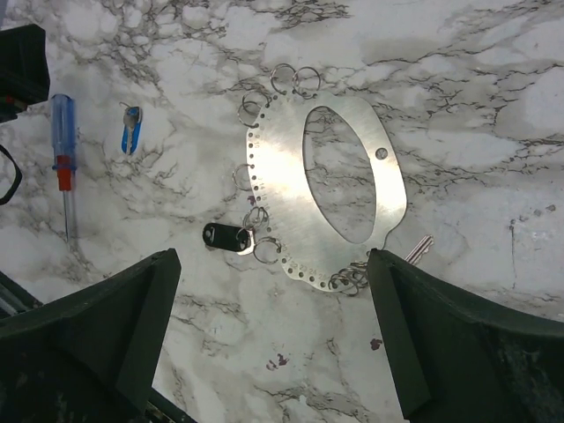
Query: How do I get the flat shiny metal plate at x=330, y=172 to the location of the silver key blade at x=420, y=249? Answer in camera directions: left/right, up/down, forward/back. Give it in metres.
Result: right by 0.059 / down by 0.058 / back by 0.033
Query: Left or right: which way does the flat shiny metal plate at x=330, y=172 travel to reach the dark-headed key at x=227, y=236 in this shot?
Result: left
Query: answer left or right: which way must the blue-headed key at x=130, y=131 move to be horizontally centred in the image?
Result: right
